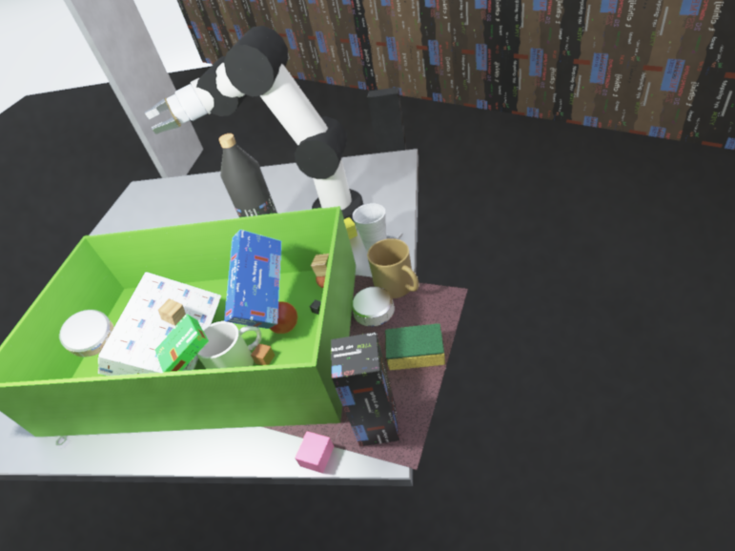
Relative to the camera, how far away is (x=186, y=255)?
1.088 meters

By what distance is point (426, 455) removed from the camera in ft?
5.200

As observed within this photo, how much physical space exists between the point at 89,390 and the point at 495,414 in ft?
4.250

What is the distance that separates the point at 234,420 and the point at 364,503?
0.870 metres

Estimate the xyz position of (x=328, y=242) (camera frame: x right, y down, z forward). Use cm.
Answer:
(-8.7, -7.3, 104.0)

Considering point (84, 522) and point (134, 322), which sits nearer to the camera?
point (134, 322)

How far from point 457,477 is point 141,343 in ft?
3.582

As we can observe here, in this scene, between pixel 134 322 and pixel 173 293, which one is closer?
pixel 134 322

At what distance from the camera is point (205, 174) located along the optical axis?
5.075 ft

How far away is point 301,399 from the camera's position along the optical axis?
75.9 centimetres

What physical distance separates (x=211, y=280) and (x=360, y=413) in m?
0.609

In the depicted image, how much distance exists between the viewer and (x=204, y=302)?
3.249 feet

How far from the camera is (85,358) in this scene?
1026 millimetres

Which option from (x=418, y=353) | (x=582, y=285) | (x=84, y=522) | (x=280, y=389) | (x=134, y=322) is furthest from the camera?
(x=582, y=285)

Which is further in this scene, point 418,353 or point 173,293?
point 173,293

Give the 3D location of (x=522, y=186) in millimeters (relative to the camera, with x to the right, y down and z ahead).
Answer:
(851, -488, 2564)

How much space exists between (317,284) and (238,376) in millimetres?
354

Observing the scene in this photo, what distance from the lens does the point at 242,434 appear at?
2.709 feet

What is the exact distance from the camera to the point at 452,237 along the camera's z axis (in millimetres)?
2362

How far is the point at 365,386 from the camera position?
0.651 m

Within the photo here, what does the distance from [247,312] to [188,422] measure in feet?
0.716

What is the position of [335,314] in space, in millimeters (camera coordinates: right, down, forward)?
(-58, 69, 841)

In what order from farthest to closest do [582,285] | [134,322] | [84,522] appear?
[582,285], [84,522], [134,322]
